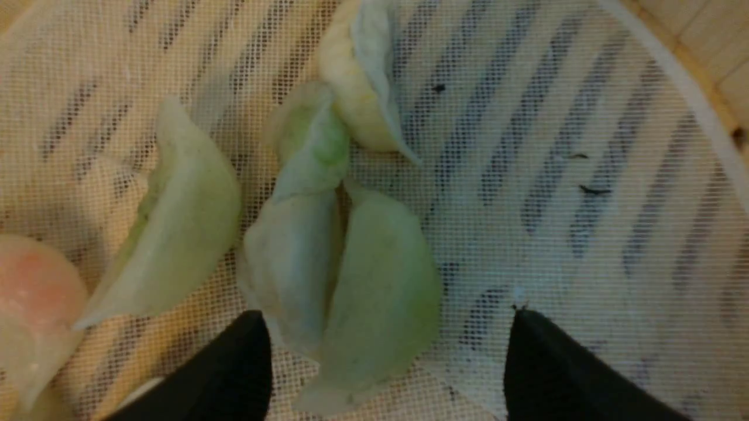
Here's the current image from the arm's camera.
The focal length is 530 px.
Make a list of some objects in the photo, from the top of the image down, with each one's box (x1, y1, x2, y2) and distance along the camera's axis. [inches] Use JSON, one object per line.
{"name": "white mesh cloth", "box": [0, 0, 749, 421], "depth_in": 6.2}
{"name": "pink dumpling", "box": [0, 234, 87, 334], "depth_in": 5.4}

